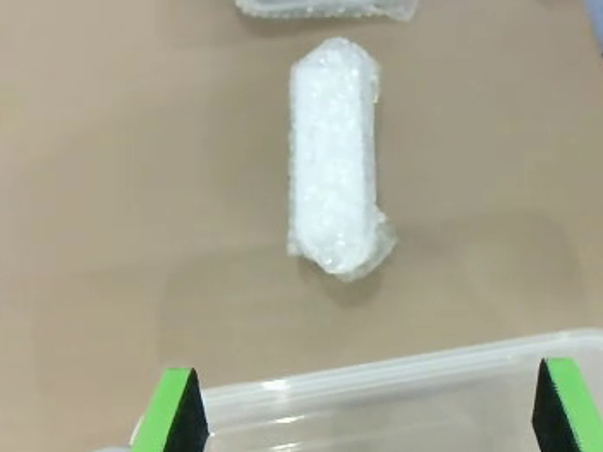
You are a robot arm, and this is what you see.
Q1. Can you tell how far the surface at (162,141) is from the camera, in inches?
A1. 20.5 inches

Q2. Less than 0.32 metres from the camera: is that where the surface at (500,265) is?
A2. no

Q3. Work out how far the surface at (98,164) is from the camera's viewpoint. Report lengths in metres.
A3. 0.519 metres

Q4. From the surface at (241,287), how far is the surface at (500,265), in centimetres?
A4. 20.5 centimetres

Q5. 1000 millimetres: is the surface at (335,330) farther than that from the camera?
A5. no

